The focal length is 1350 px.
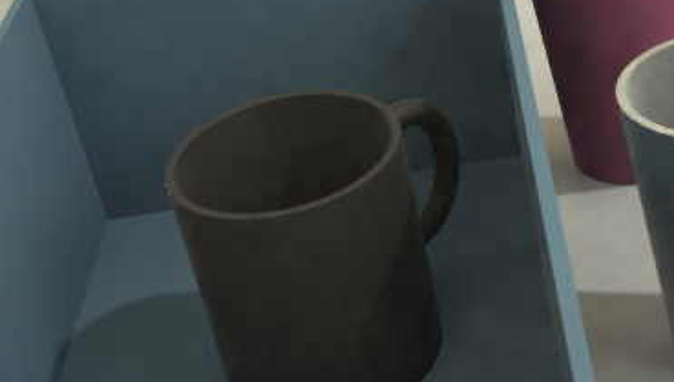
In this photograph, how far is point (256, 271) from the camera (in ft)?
1.45

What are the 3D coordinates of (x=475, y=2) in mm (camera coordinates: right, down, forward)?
(58, -78, 561)

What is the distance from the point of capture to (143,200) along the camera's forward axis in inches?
24.29

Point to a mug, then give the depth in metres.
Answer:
(320, 267), 0.441 metres

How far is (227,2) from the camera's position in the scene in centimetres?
56.3

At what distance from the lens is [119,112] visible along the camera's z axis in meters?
0.59

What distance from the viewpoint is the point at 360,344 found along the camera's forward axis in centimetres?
46.0

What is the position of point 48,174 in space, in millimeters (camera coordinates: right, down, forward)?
(-118, -7, 552)

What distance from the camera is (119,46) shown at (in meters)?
0.57

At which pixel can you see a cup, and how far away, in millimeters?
(612, 2), 512 millimeters

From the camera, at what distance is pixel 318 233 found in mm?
434

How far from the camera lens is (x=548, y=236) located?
1.118 feet
